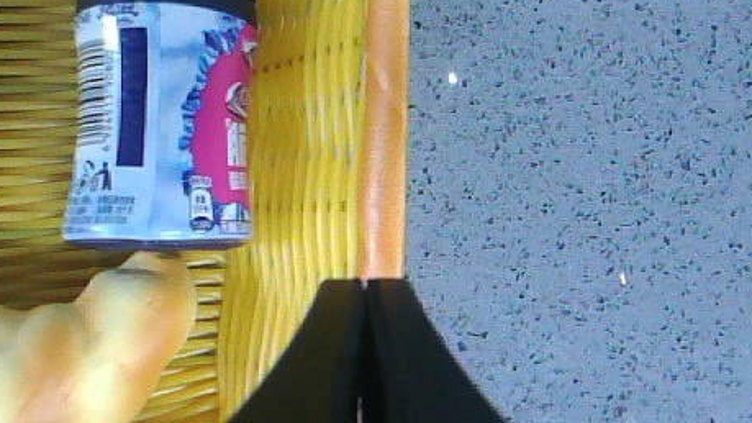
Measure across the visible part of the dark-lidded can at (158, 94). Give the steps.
Physical size ~ 4.3 cm
Endpoints: (80, 91), (248, 98)
Size in the image = sqrt((248 - 80)**2 + (98 - 91)**2) = 168 px
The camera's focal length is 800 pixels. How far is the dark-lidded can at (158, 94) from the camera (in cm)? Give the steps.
Depth = focal length * physical size / size in the image = 800 * 4.3 / 168 = 20.5 cm
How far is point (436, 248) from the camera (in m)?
0.272
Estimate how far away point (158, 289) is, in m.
0.218
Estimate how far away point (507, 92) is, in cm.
28.3
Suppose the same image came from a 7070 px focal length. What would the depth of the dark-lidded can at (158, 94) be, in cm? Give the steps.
Depth = focal length * physical size / size in the image = 7070 * 4.3 / 168 = 181.0 cm
